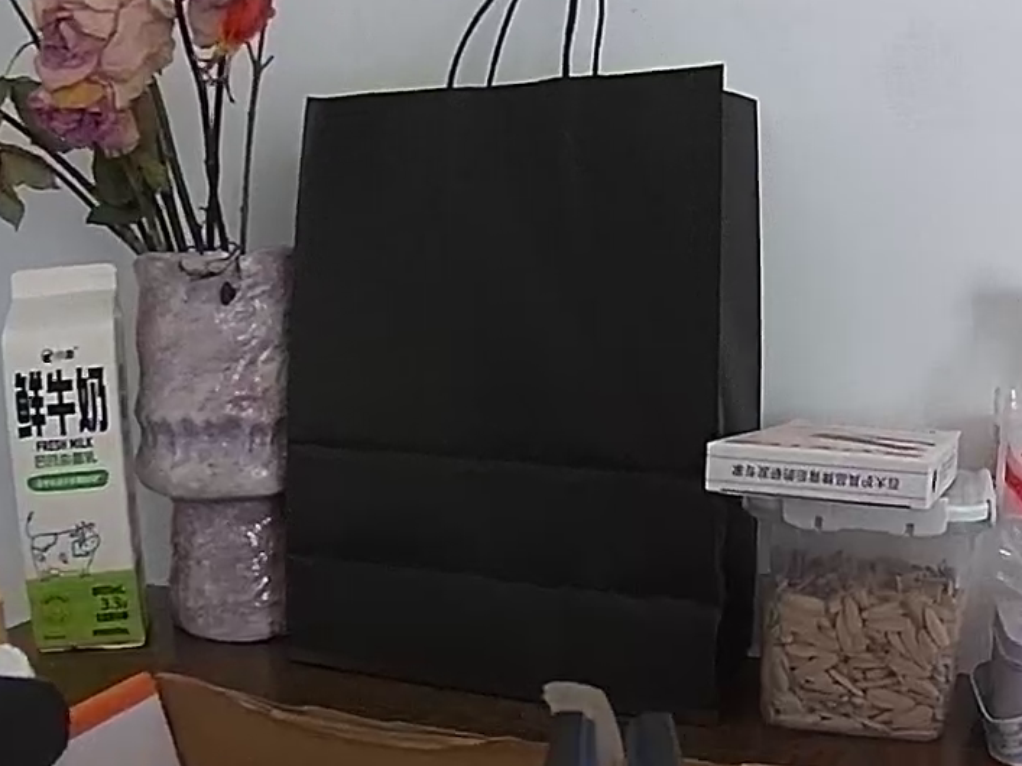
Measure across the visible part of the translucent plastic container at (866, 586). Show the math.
Actual size ≈ 10.0 cm
Edge pixels: (763, 618), (966, 604)
Apparent size = √((966 - 763)² + (618 - 604)²) = 203 px
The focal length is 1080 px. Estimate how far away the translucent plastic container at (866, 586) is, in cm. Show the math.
Depth = focal length · actual size / apparent size = 1080 · 10.0 / 203 = 53.2 cm
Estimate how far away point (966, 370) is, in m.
0.587
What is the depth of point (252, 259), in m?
0.589
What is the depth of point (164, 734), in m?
0.387
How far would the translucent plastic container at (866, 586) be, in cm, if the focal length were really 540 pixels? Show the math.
Depth = focal length · actual size / apparent size = 540 · 10.0 / 203 = 26.6 cm
